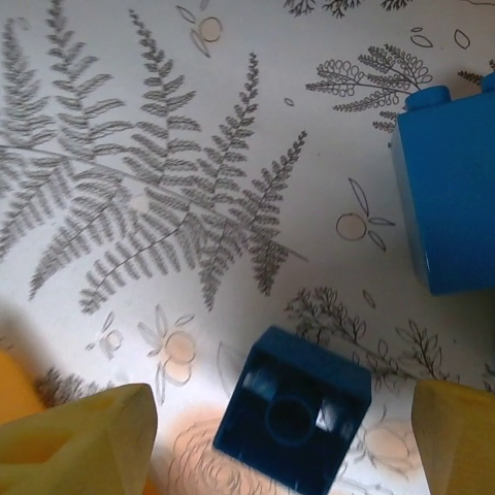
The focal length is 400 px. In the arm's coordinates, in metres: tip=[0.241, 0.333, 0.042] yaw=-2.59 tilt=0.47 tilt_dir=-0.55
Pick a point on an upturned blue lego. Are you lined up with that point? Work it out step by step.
Upturned blue lego: at (292, 406)
Spot straight below the gripper: (291, 388)
Offset right in the picture ≈ 0.000 m
Offset up in the picture ≈ -0.006 m
Picture right, in the arm's axes = (cos(yaw), sin(yaw)) = (cos(-2.59), sin(-2.59)) = (-0.852, -0.524)
Picture up, in the arm's axes = (-sin(yaw), cos(yaw)) = (0.524, -0.852)
Move = offset right · picture right + offset up · picture up = 0.000 · (-0.852, -0.524) + (-0.006) · (0.524, -0.852) = (-0.003, 0.005) m
New position = tip + move = (0.241, 0.333) + (-0.003, 0.005) = (0.238, 0.338) m
Distance to move = √((-0.003)² + 0.005²) = 0.006 m
Lined up (within 0.02 m)? 0.006 < 0.02, so yes
